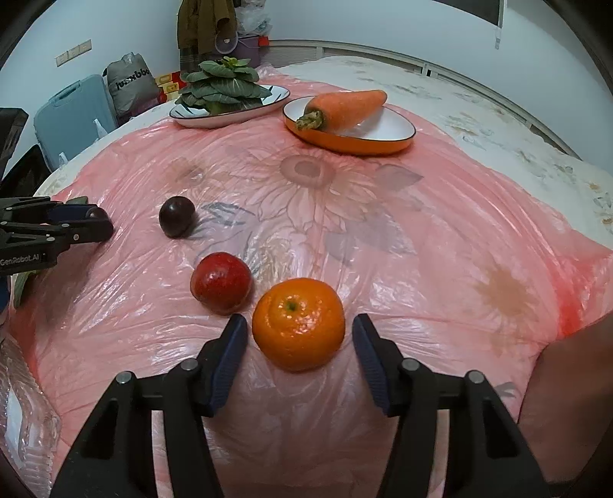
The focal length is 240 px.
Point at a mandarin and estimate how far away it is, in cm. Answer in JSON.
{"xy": [299, 318], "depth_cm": 9.4}
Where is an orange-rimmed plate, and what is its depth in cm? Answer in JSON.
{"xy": [386, 132], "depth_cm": 24.1}
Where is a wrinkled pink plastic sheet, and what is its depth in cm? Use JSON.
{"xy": [463, 270], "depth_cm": 13.5}
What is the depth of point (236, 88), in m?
0.241
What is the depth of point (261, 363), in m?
0.103
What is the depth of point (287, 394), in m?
0.095
